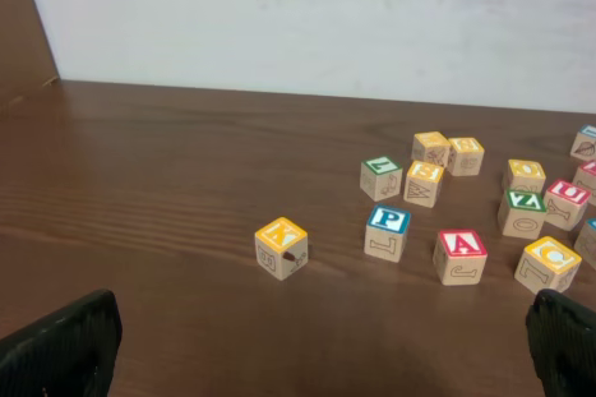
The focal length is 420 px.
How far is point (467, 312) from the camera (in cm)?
29.4
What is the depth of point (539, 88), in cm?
57.5
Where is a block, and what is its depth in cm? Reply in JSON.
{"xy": [460, 255], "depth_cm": 30.0}
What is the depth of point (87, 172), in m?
0.445
